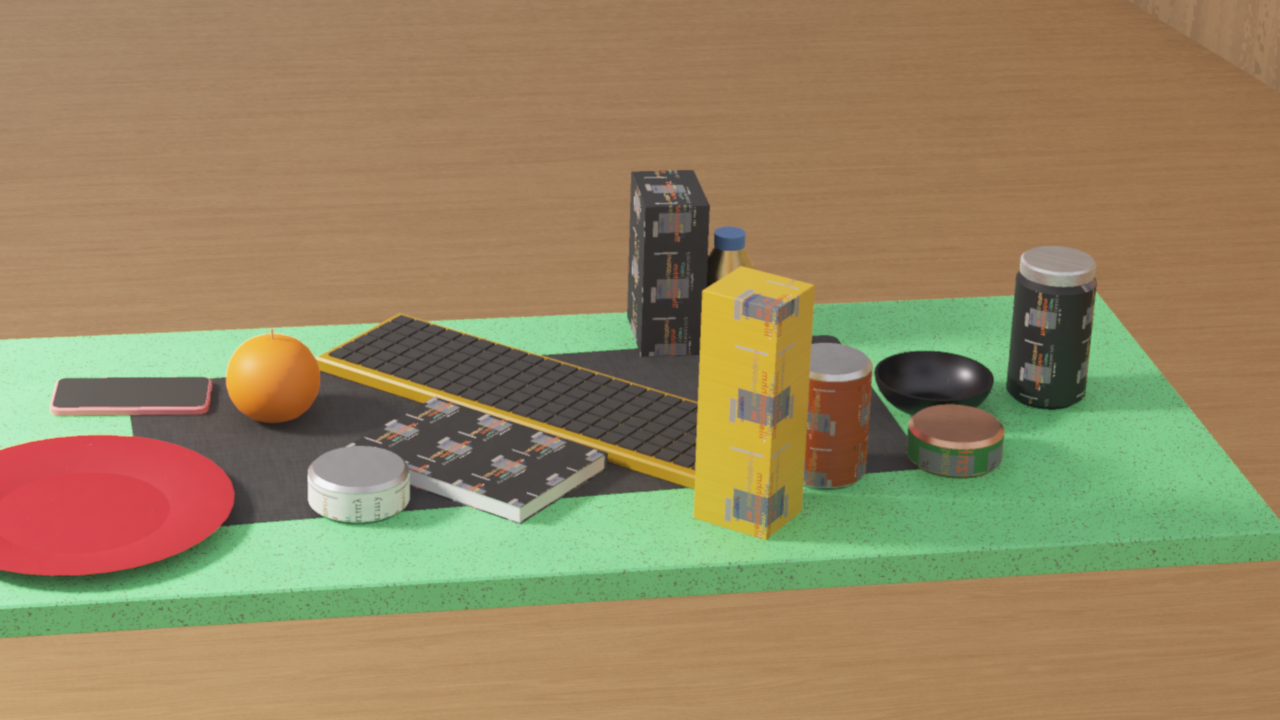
**What is the distance between the camera and the box at (753, 401)?**
7.6 ft or so.

**Given point (716, 273) and point (485, 314), return the one closer to the camera.**
Point (716, 273) is closer to the camera.

**which of point (415, 478) and point (983, 611) does the camera see from farther away**
My answer is point (983, 611).

